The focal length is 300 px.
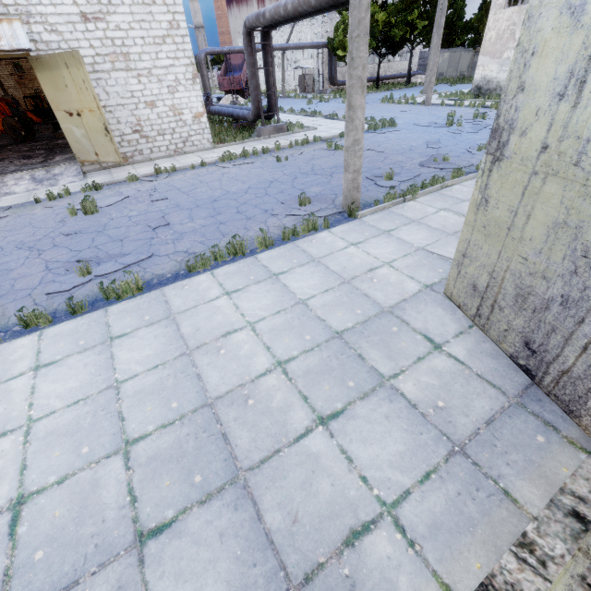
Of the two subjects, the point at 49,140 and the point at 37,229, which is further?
the point at 49,140

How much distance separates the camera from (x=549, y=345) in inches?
125

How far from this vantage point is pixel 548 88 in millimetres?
2740

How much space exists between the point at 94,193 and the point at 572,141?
13.4 m

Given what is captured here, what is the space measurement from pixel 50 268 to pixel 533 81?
29.3 ft

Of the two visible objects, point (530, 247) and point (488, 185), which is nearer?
point (530, 247)

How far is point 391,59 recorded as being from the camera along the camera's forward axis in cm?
4497

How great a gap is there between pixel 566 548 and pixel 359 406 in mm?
1932

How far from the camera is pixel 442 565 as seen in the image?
2.37 metres

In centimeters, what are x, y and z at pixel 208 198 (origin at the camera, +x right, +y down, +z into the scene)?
(-289, -323, 980)

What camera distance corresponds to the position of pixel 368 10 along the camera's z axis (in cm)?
566

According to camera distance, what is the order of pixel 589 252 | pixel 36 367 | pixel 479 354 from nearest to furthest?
pixel 589 252, pixel 479 354, pixel 36 367

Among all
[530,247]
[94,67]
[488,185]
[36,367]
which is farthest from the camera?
[94,67]

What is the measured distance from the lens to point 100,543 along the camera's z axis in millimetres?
2639

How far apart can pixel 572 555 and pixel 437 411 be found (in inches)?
55.1

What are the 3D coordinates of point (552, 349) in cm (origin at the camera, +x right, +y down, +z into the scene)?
(275, 58, 316)

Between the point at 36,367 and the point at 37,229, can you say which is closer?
the point at 36,367

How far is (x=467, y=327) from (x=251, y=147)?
15.0 m

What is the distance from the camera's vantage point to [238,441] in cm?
328

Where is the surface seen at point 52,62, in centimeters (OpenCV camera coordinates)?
(-926, -887, 1124)

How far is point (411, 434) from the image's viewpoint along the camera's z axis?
3.21 m

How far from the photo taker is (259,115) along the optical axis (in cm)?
1731

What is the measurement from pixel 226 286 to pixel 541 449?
4964 mm
